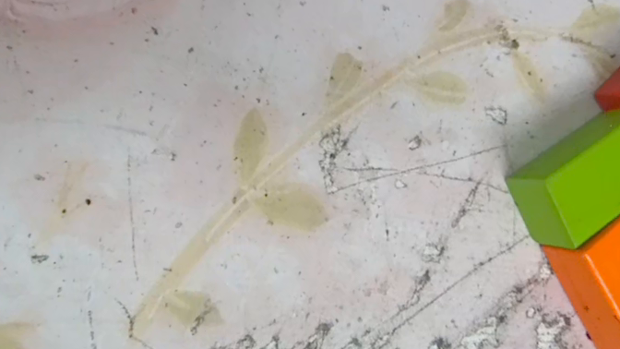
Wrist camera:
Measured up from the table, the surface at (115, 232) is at 0.0 cm.
